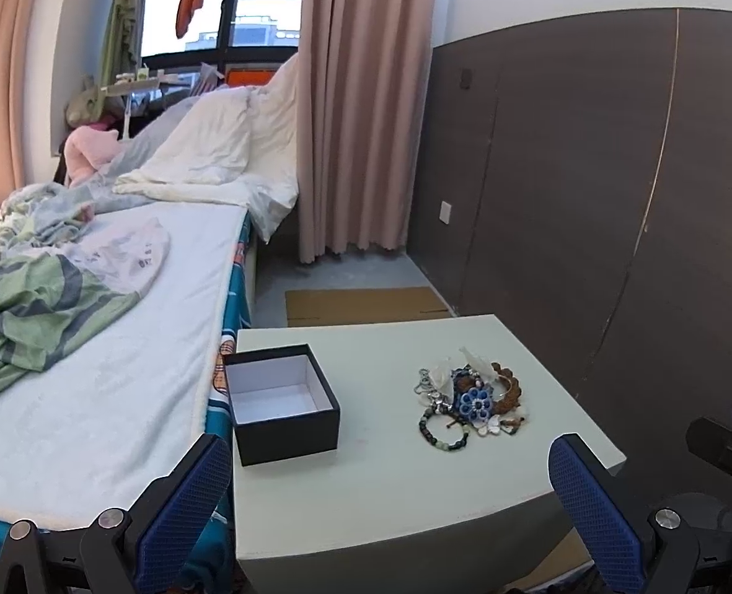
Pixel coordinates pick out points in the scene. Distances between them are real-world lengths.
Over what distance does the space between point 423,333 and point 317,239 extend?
52.09 inches

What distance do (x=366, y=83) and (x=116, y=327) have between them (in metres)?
1.56

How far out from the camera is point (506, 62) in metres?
1.11

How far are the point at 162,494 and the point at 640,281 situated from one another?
0.89 metres

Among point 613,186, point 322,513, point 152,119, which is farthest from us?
point 152,119

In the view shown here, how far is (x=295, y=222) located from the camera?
6.250ft

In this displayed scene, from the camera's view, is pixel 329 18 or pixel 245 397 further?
pixel 329 18

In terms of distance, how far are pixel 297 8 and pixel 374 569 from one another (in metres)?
3.10

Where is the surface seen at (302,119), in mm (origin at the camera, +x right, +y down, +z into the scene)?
(-278, -767, 1510)

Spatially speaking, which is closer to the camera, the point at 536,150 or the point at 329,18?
the point at 536,150

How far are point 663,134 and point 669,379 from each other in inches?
20.61

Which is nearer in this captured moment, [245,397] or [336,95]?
[245,397]

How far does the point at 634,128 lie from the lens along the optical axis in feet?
2.12

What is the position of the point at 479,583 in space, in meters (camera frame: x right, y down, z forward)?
(0.164, 0.423, 0.429)

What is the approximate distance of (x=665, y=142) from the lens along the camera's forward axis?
57.0cm

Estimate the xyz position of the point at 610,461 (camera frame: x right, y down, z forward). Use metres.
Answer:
(0.288, 0.191, 0.352)

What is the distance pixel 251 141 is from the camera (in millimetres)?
1667

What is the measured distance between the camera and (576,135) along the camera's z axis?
2.776 ft

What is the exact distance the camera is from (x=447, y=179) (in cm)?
162.1

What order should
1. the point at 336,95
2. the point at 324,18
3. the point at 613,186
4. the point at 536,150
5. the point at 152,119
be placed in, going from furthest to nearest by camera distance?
the point at 152,119
the point at 336,95
the point at 324,18
the point at 536,150
the point at 613,186

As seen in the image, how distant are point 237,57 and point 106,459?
2.79 meters

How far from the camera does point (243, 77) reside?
219.2 cm

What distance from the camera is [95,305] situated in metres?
0.56
